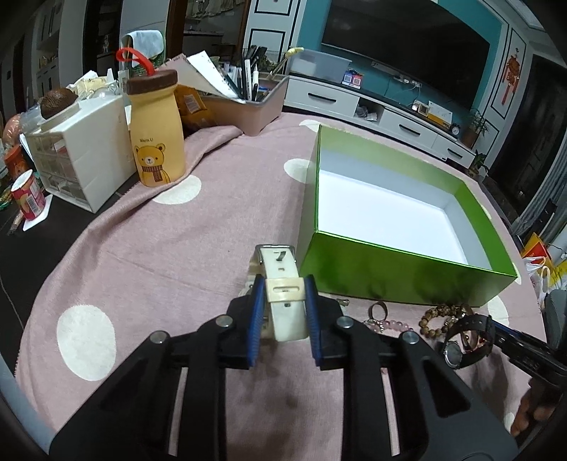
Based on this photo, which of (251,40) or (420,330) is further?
(251,40)

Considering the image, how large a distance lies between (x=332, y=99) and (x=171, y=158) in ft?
5.650

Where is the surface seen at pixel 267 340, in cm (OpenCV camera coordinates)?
(-1.2, 8.9, 15.1)

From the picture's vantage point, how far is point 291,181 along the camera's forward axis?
0.297 meters

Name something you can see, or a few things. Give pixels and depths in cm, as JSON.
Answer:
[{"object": "cream watch", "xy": [283, 301], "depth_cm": 10.5}, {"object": "green box", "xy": [396, 273], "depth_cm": 15.3}, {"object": "cloth", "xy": [198, 233], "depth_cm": 20.8}]

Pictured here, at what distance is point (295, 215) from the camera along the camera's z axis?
251mm

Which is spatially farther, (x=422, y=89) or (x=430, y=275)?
(x=422, y=89)

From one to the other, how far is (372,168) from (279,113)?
29.1 cm

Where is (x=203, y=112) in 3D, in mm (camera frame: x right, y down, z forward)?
(-136, -192, 320)

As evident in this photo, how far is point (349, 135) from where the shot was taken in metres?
0.278

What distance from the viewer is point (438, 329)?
0.166 metres

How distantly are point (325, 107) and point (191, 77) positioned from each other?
1.653 metres

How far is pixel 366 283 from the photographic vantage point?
6.58 inches

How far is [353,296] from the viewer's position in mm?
186

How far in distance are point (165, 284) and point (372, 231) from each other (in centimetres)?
23.4

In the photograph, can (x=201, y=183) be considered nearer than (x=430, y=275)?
No

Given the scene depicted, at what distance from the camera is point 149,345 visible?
0.057 meters

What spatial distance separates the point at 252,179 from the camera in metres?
0.284
